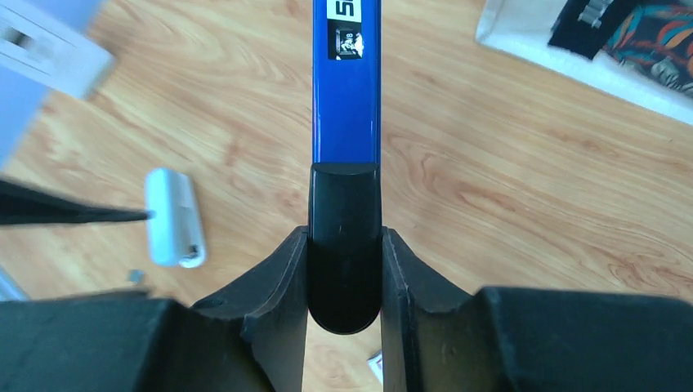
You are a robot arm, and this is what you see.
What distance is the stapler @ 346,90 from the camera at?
12.6 cm.
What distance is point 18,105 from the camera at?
50.5 cm.
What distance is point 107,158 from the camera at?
43.7 cm.
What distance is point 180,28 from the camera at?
44.3 cm.
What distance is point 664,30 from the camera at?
23.8 cm.
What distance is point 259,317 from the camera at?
6.1 cm.
